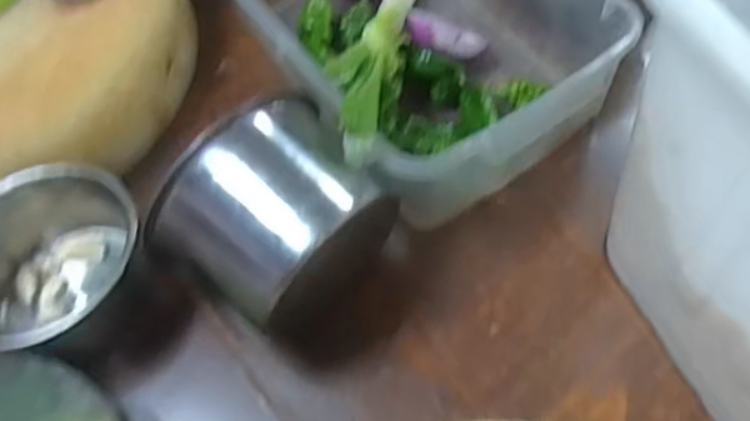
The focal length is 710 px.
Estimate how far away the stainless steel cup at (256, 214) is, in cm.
51.3
